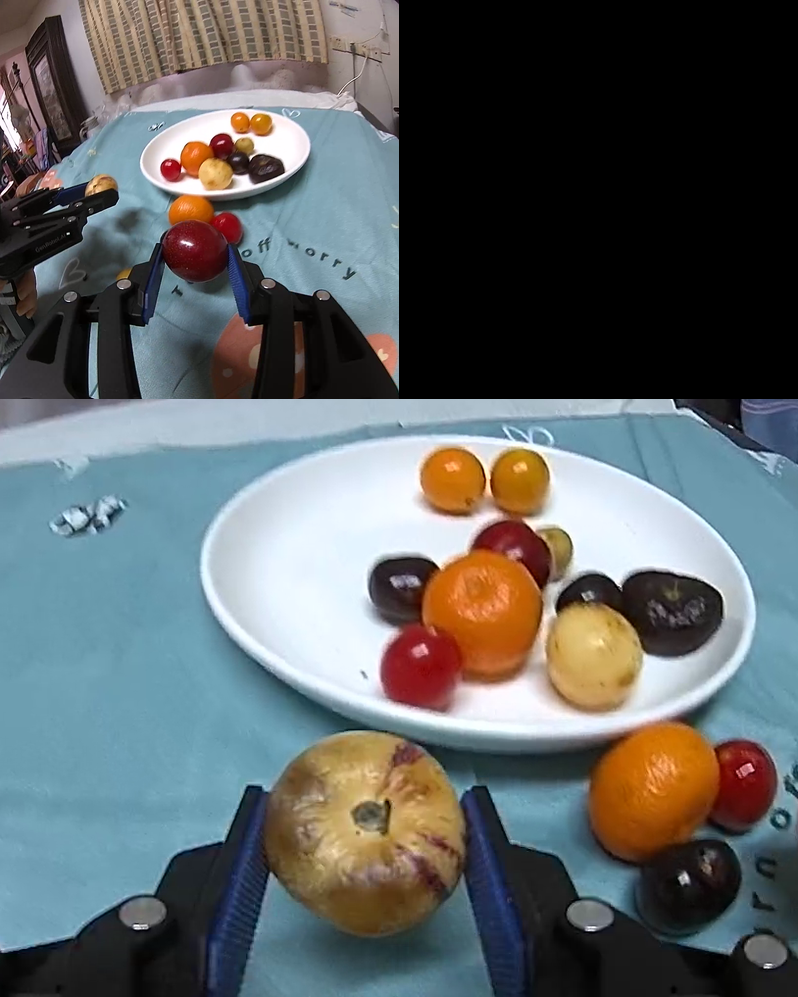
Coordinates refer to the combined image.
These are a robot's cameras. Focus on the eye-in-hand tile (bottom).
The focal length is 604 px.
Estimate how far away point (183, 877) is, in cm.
8.9
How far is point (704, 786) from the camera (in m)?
0.15
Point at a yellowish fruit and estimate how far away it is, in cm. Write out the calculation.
Location: (365, 834)
Endpoints: (265, 834), (464, 834)
Span in the image = 464 - 265 = 199 px
Real span: about 3.7 cm
Distance from the camera = focal length * real span / span in the image = 604 * 3.7 / 199 = 11.2 cm
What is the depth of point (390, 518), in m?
0.34
